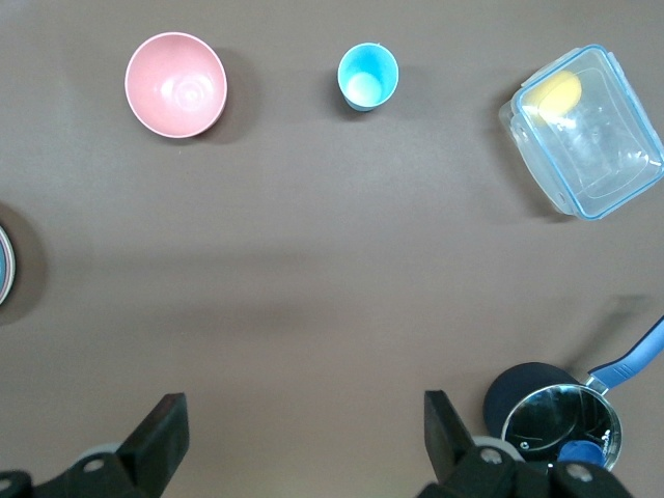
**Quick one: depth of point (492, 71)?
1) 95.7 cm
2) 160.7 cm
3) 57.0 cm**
3

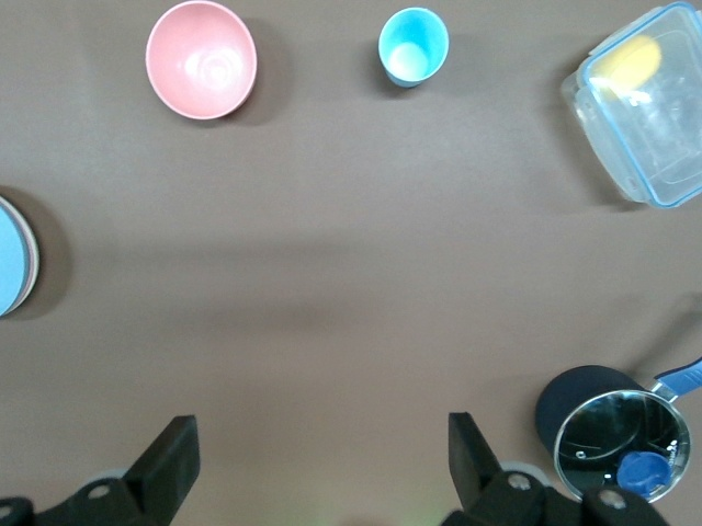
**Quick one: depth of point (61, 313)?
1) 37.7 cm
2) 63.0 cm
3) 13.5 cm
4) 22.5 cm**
2

